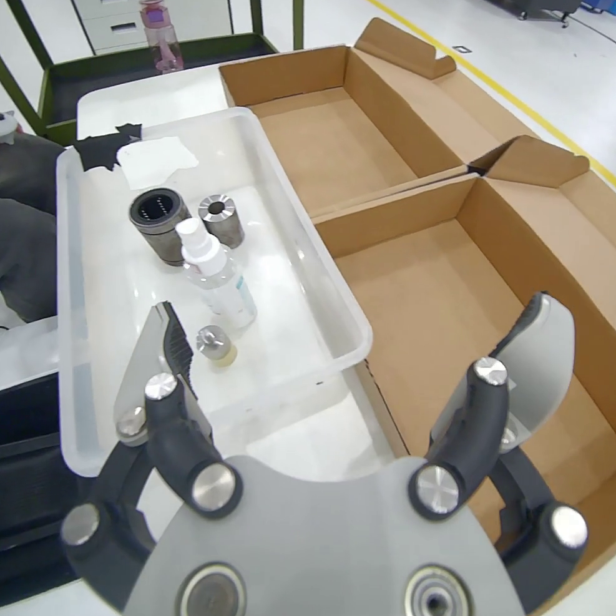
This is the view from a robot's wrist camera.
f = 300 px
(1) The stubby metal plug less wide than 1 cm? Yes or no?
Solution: No
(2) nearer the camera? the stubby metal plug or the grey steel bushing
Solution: The stubby metal plug
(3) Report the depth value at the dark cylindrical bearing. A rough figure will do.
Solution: 28 cm
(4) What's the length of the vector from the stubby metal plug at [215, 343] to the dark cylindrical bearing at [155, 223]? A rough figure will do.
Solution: 13 cm
